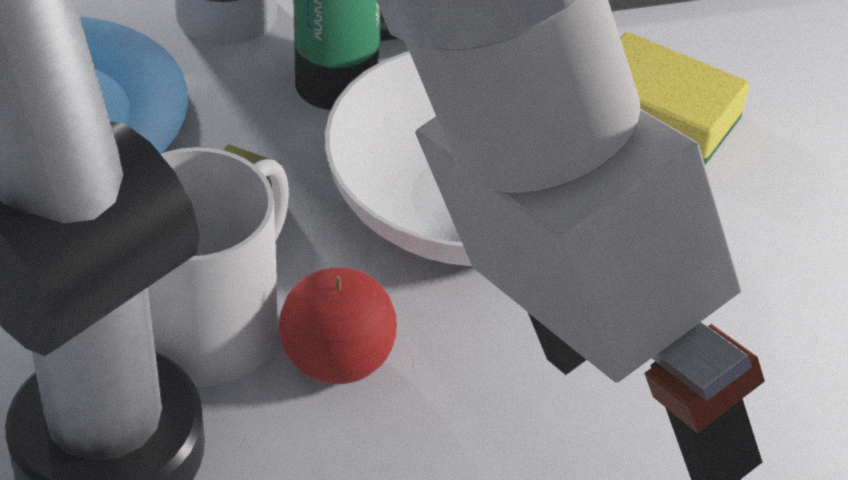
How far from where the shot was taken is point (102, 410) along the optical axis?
913mm

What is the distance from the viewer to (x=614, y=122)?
483 mm

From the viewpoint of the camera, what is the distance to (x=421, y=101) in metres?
1.178

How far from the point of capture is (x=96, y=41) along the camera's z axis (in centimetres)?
122.8

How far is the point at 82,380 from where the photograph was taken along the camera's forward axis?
0.892 meters

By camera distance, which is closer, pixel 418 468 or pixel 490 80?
pixel 490 80

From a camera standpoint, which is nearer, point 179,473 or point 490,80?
point 490,80

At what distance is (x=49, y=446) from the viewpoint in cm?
94.8

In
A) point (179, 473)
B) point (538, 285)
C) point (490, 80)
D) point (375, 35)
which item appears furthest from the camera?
point (375, 35)

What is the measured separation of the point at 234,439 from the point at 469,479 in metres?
0.141

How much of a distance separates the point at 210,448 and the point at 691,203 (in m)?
0.558

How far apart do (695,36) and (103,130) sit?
594 mm

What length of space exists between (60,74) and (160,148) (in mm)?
371

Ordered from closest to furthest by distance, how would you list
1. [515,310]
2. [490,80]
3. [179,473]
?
[490,80], [179,473], [515,310]

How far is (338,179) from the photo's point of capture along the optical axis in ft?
3.526

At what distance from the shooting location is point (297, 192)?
1145 mm

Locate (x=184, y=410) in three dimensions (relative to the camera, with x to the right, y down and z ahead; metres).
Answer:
(-0.137, 0.098, 0.970)

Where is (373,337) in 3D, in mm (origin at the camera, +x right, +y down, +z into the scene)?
(-30, 57, 994)

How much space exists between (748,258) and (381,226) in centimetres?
25.0

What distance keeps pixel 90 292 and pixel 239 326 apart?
0.605 feet

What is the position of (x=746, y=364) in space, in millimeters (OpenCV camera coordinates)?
(96, 37, 503)

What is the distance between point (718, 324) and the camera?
1.078m

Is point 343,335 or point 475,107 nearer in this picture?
point 475,107
